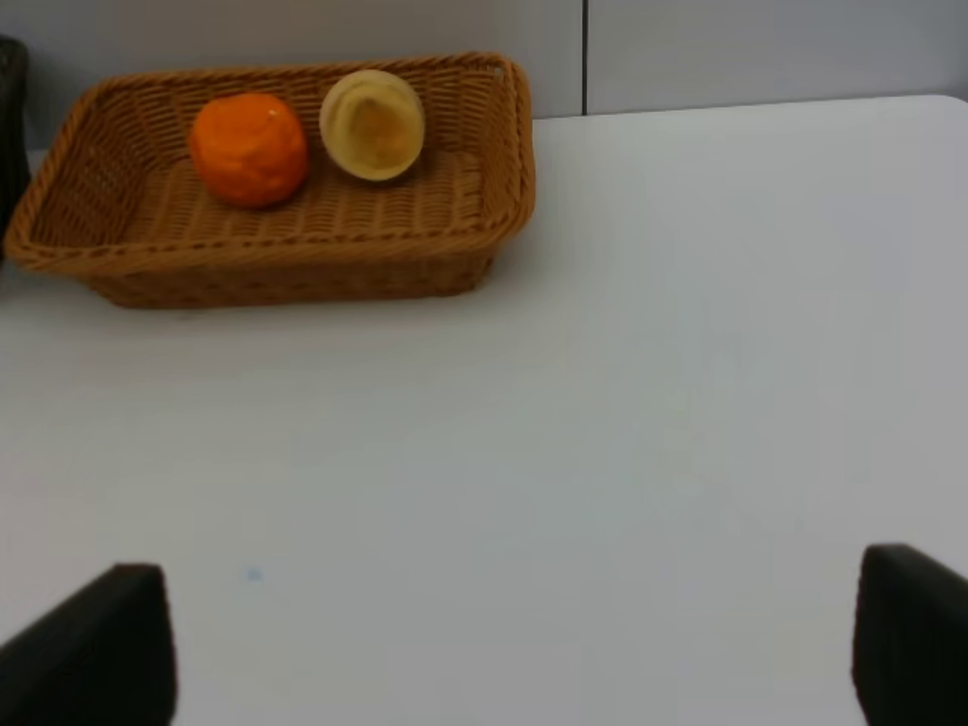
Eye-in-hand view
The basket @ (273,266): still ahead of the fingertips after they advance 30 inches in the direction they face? no
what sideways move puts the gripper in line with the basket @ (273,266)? left by 5 inches
